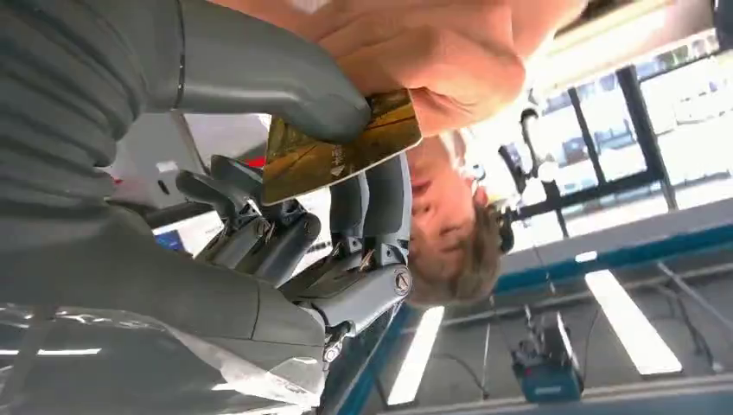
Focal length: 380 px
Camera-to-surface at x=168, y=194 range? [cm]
Roughly 90.0 cm.
